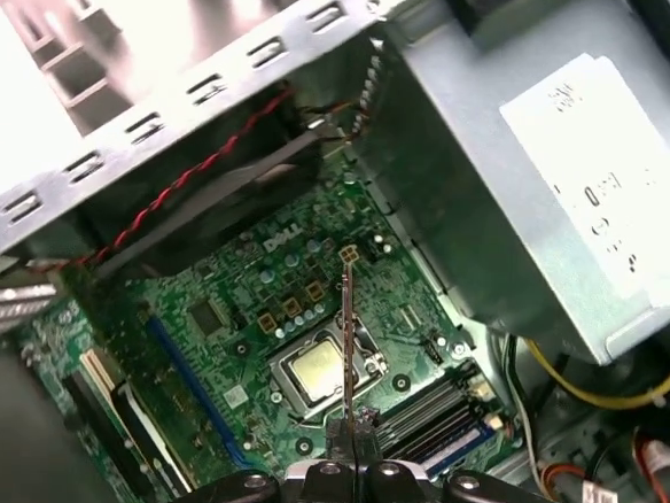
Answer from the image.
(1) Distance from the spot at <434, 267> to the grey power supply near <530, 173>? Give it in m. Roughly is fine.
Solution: 0.14
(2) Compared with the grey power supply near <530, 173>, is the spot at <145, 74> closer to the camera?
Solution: Nope.
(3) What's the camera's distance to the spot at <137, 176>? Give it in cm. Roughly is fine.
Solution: 15
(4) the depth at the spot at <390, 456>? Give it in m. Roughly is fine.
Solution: 0.29
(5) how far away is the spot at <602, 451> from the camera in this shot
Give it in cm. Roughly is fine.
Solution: 24
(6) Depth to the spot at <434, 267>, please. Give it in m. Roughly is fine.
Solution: 0.30
